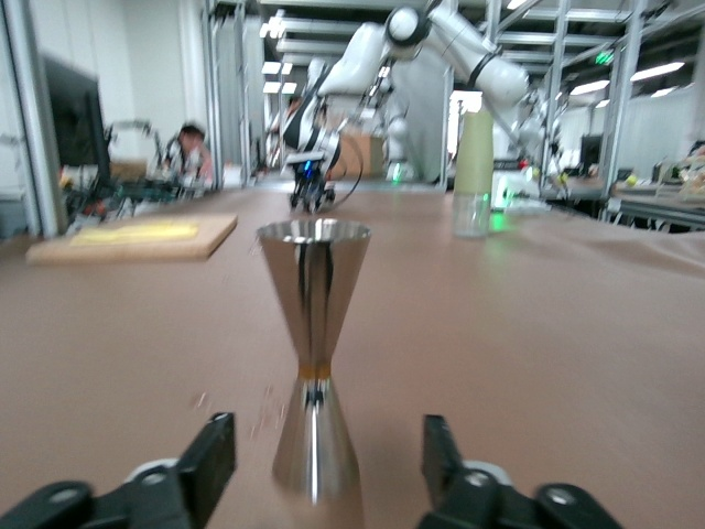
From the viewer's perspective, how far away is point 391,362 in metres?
0.31

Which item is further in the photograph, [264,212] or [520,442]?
[264,212]

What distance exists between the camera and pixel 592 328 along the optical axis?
376 mm

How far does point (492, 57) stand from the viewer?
102.5cm

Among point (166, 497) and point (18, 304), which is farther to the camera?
point (18, 304)

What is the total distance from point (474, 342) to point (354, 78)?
97.8 cm

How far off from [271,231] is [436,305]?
10.73 inches

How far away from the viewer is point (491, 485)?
0.355 ft

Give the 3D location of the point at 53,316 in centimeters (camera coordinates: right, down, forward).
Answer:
(-27.3, 4.3, 38.2)

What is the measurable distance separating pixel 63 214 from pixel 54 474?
0.67 metres

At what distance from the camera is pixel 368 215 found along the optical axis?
1133 millimetres

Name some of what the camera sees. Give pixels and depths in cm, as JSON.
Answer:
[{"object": "jigger", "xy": [316, 364], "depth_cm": 19.4}]

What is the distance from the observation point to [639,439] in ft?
0.73

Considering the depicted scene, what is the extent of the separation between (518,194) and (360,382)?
1.10 metres

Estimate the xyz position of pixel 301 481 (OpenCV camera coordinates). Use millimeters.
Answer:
(-24, 94, 189)

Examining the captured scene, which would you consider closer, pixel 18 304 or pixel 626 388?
pixel 626 388

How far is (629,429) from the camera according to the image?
0.23m

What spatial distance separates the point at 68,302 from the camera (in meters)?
0.42
